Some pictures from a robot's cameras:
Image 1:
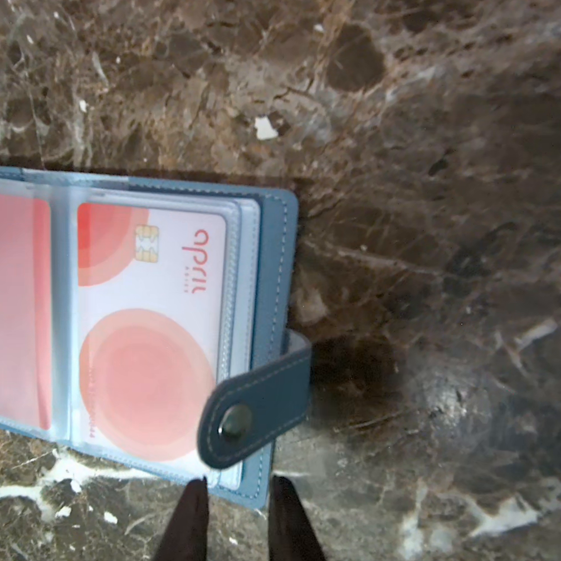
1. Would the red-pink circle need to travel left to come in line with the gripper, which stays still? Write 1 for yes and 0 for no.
0
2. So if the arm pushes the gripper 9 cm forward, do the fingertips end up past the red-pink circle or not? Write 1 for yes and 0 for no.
1
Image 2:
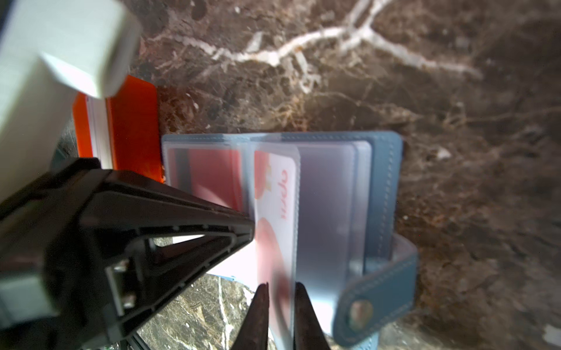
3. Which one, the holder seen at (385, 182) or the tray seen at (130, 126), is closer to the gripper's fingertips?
the holder
